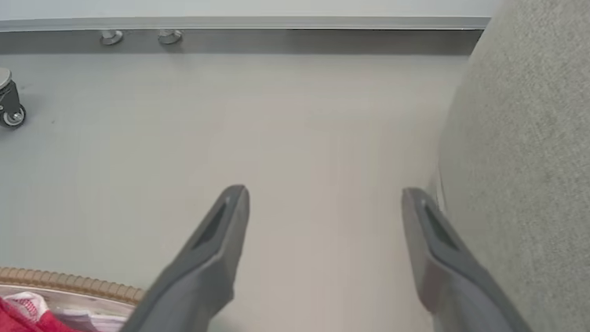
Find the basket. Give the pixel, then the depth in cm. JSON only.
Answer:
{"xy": [5, 274], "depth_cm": 27.5}

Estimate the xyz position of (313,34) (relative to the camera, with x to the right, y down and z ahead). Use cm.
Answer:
(3.2, -22.0, 64.3)

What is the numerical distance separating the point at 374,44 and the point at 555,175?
1.636 ft

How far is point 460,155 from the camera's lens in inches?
10.79

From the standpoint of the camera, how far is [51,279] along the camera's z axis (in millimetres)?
269

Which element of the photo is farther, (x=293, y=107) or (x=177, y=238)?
(x=293, y=107)

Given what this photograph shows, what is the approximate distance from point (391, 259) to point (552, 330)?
261 millimetres

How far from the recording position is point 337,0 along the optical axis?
20.36 inches

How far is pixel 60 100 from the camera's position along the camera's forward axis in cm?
59.8

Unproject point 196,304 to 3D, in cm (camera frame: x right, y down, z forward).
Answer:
(-1.9, 2.7, 7.7)

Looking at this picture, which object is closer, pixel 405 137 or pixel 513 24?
pixel 513 24

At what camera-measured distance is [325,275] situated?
0.407 meters

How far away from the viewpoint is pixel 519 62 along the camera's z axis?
198mm

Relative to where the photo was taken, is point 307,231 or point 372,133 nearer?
point 307,231

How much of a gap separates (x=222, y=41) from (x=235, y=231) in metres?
0.608

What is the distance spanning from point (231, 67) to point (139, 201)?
0.828 feet

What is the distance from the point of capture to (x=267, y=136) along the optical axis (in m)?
0.521

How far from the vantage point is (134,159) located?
0.518 metres
